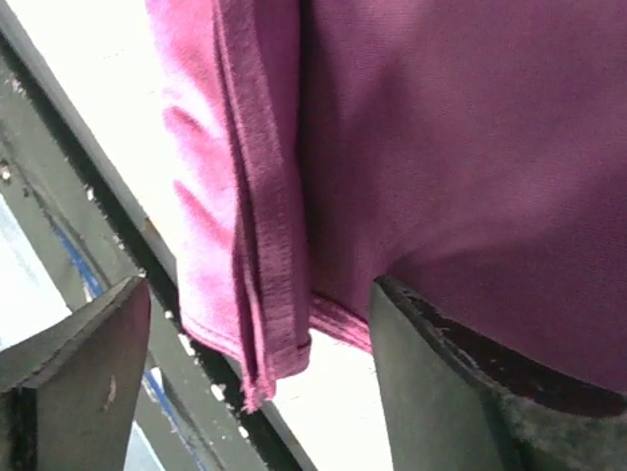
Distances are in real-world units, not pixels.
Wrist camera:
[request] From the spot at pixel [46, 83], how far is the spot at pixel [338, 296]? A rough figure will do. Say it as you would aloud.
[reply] twenty centimetres
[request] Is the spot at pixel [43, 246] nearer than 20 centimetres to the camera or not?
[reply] no
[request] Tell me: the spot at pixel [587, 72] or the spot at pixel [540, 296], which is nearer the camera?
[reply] the spot at pixel [587, 72]
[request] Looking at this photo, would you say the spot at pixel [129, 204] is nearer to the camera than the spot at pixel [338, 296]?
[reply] no
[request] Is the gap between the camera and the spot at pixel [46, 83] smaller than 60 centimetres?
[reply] yes
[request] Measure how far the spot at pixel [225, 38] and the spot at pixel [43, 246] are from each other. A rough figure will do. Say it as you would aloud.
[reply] twenty-seven centimetres
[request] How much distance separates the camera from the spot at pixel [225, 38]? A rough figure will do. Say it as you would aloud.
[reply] thirteen centimetres
